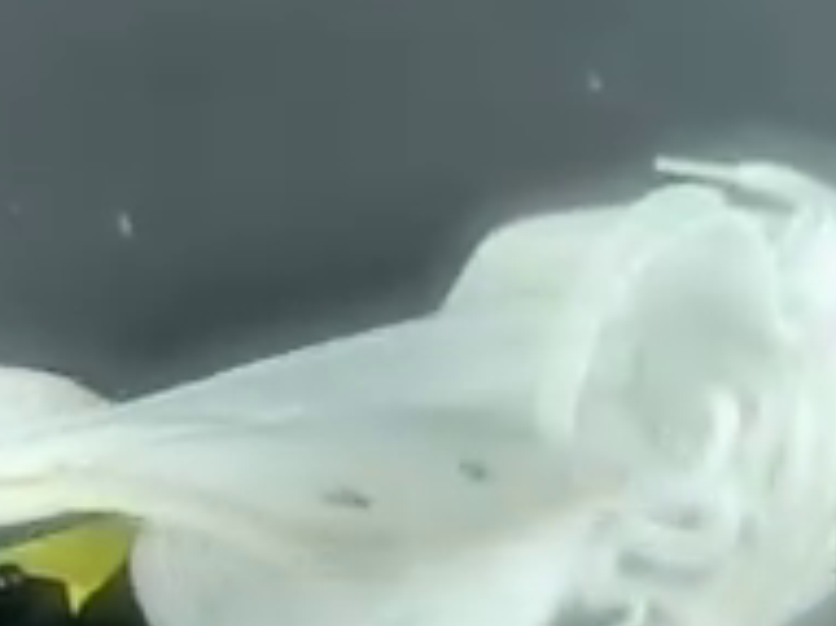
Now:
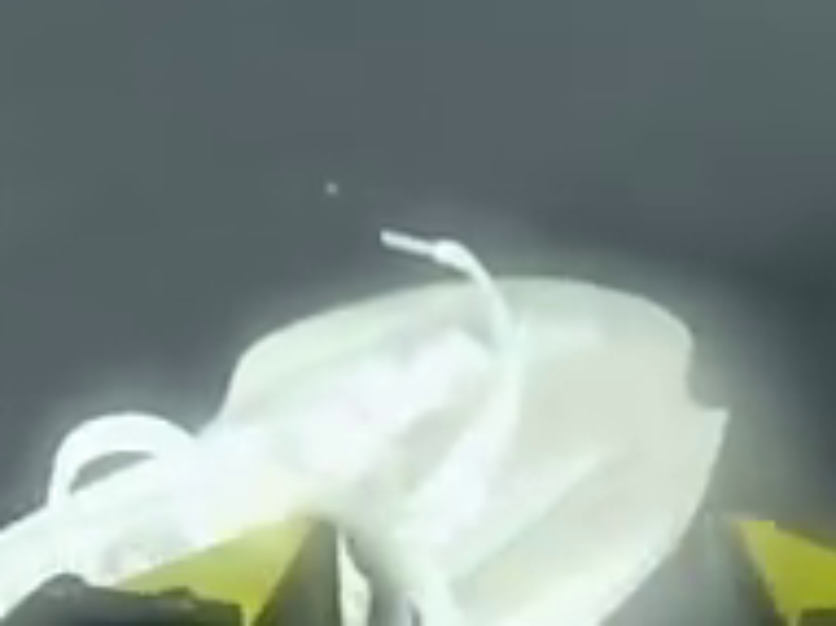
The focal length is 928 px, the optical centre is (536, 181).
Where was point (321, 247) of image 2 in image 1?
[573, 147]
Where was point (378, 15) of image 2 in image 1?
out of view
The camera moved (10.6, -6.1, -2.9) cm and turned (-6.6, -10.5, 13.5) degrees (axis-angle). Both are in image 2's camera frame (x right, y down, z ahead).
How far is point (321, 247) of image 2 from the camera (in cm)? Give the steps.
Same point in image 1: (573, 147)
Lens distortion: small
With the camera's turn undone = (573, 147) rotated by (6.6, 10.5, -13.5) degrees = (724, 9)
Shift in x = 724 − 321 = 403 px
Pixels from centre = 724 − 536 = 188 px
Depth = (focal length × move right − pixels from centre × move ahead) / shift = (928 × 10.6 − 188 × (-2.9)) / 403 = (9836.8 − (-545.2)) / 403 = 10382 / 403 = 25.8 cm
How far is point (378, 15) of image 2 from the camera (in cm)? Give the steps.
Same point in image 1: out of view, so can't triangulate
Depth ≈ 26.7 cm
